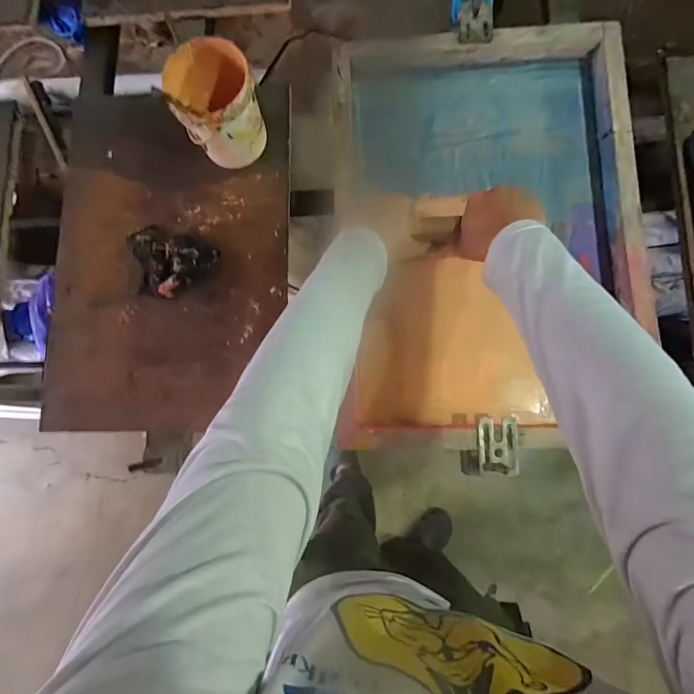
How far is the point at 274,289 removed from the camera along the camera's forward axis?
0.615m

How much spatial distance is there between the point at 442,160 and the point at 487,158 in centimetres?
7.3

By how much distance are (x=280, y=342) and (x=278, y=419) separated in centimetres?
7.3

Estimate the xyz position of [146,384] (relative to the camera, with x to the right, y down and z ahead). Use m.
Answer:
(-0.324, 0.060, 0.601)

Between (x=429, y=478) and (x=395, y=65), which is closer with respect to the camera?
(x=395, y=65)

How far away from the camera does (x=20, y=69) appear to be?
1.943m

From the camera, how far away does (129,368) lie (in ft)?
1.999

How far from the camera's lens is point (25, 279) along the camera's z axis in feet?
4.501

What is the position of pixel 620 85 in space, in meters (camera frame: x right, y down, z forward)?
(0.415, -0.396, 0.582)

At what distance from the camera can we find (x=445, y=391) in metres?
0.570

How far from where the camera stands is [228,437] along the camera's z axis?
260mm

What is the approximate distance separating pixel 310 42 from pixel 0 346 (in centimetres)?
151.2

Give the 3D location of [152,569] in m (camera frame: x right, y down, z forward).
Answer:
(-0.104, 0.119, 0.197)

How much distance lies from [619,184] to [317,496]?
2.077 feet

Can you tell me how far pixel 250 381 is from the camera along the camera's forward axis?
29.4 centimetres

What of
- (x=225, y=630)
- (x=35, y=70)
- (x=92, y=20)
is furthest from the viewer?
(x=35, y=70)

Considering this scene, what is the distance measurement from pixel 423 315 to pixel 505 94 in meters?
0.406

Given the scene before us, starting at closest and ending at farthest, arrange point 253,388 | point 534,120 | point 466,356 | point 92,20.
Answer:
point 253,388, point 466,356, point 534,120, point 92,20

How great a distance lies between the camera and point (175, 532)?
21.2 centimetres

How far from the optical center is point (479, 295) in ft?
1.858

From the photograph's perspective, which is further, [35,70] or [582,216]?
[35,70]

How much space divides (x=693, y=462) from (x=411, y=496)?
4.189 feet

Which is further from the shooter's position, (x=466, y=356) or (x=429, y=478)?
(x=429, y=478)
